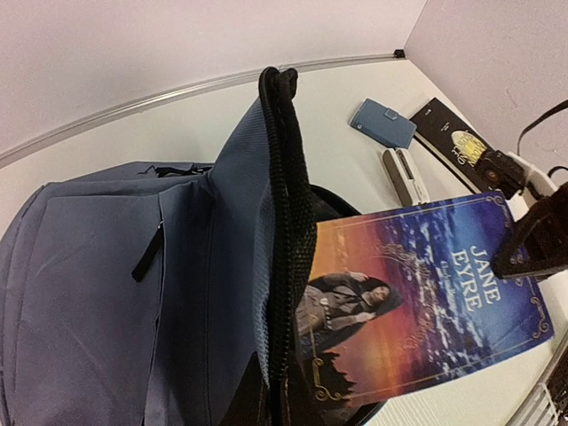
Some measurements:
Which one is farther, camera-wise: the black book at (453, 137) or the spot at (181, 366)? the black book at (453, 137)
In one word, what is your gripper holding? Book
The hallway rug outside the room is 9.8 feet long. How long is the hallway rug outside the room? The hallway rug is 9.8 feet long.
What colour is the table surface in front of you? White or off-white
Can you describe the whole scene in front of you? A blue backpack with black zips lies open on a white table, and a colourful copy of Jane Eyre is held at its opening. Further back on the table are a small blue case, a pale object with a dark stripe and a black item with a gold design. Pale walls or panels rise behind the table.
